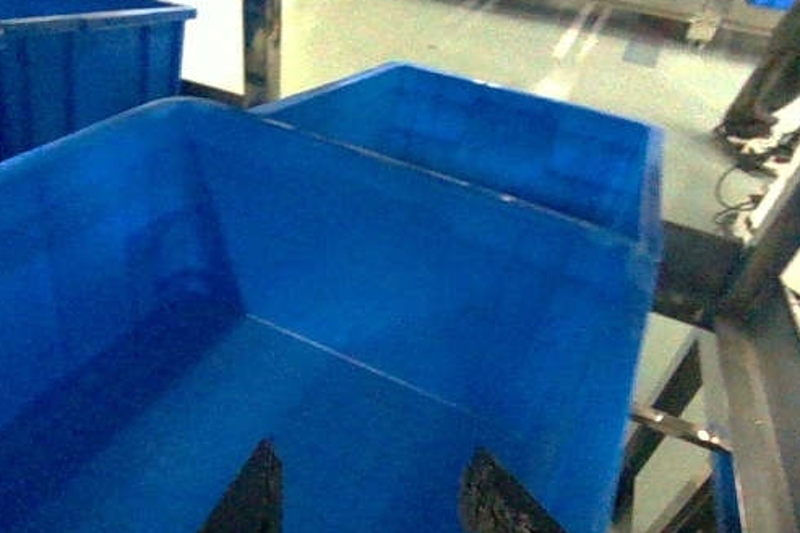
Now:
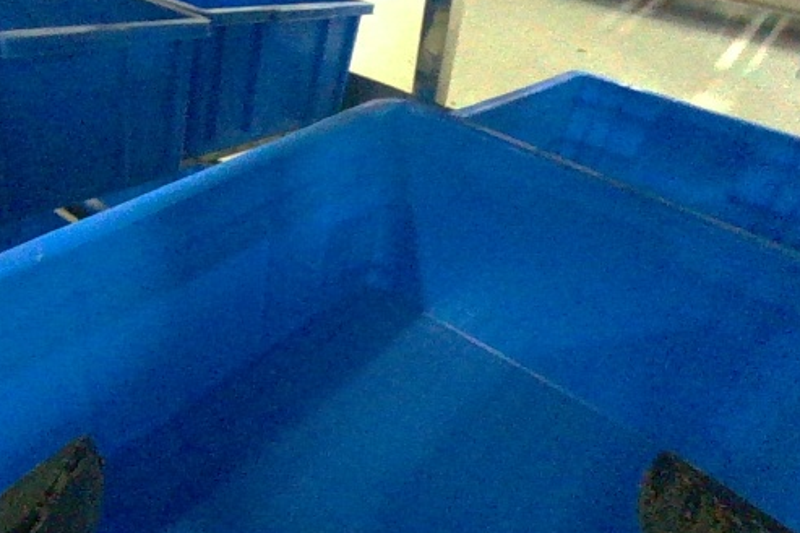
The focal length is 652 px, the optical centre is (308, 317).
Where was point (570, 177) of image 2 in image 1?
[353, 162]
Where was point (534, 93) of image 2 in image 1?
[347, 85]
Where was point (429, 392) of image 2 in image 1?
[250, 394]
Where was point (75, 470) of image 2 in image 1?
on the gripper
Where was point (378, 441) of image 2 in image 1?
[195, 452]
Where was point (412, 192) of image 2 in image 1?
[213, 192]
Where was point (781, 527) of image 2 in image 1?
on the gripper
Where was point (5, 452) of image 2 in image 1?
out of view
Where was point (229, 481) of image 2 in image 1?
[26, 520]
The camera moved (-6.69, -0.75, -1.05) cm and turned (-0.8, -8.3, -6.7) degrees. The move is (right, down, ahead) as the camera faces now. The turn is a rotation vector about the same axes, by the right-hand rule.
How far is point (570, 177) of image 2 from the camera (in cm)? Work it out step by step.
Match in image 1: (353, 162)
Lens distortion: small
Without the rotation = (353, 162) rotated by (0.8, 8.3, 6.7) degrees = (469, 161)
Disparity in x = 469 - 570 = -101 px
Pixels from centre = 469 - 308 = 161 px
Depth = (focal length * move right - pixels from centre * move ahead) / disparity = (652 * (-6.69) - 161 * (-1.05)) / (-101) = (-4361.88 - (-169.05)) / (-101) = -4192.83 / (-101) = 41.5 cm
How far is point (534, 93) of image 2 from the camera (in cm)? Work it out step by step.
Match in image 1: (347, 85)
Lens distortion: small
Without the rotation = (347, 85) rotated by (0.8, 8.3, 6.7) degrees = (472, 81)
Disparity in x = 472 - 534 = -62 px
Pixels from centre = 472 - 308 = 164 px
Depth = (focal length * move right - pixels from centre * move ahead) / disparity = (652 * (-6.69) - 164 * (-1.05)) / (-62) = (-4361.88 - (-172.2)) / (-62) = -4189.68 / (-62) = 67.6 cm
